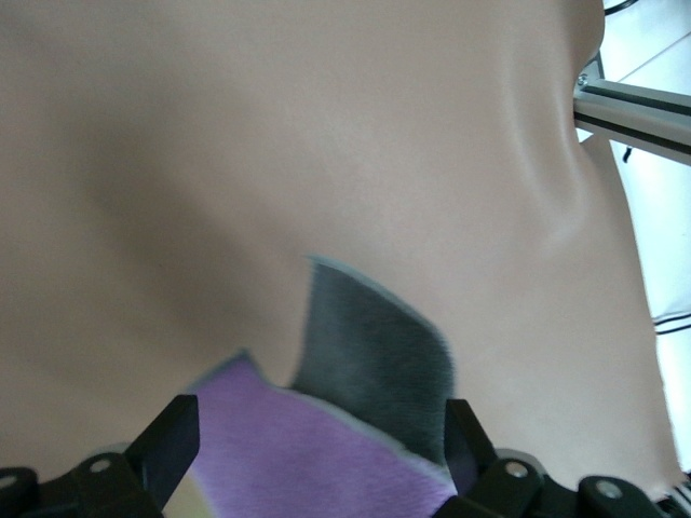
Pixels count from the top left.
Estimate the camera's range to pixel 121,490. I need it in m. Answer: 0.095
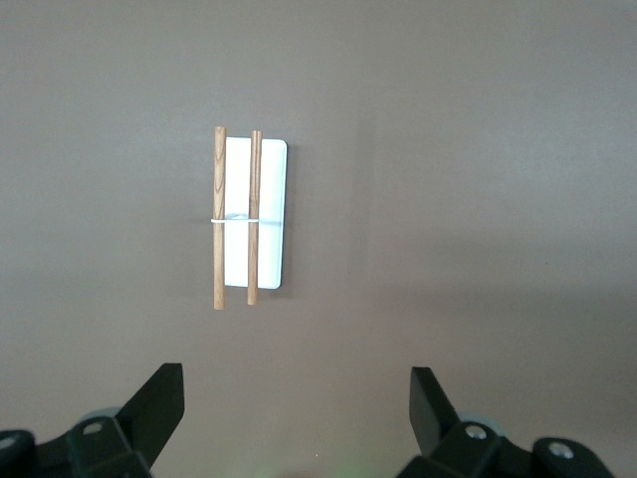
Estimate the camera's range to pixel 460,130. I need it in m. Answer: 0.593
